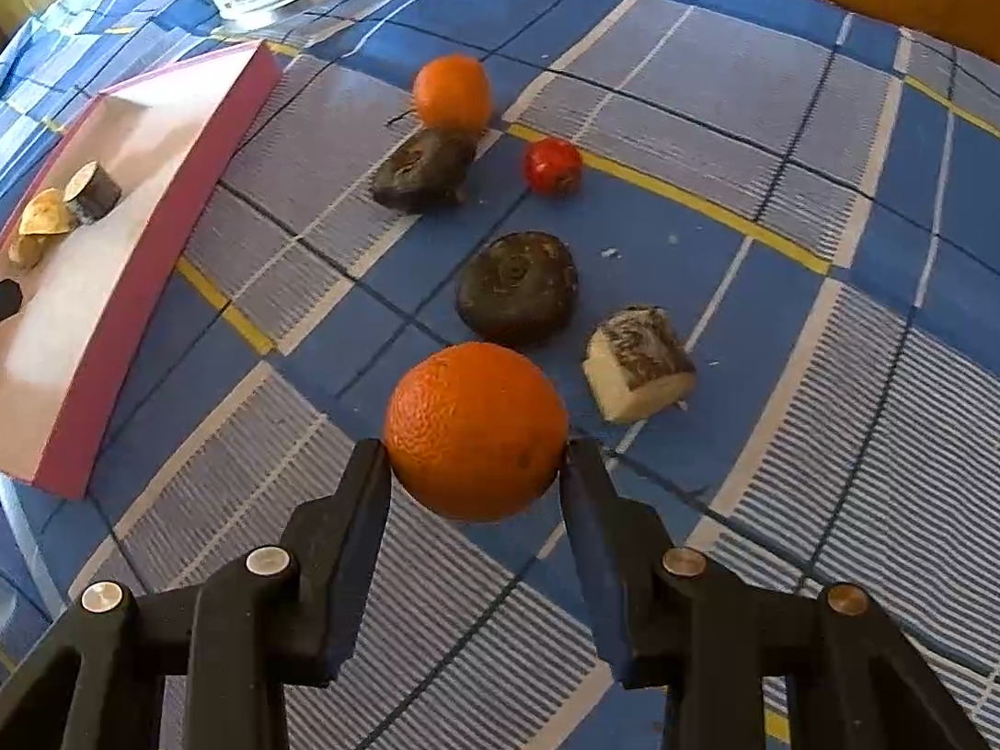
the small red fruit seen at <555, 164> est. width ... 24 mm
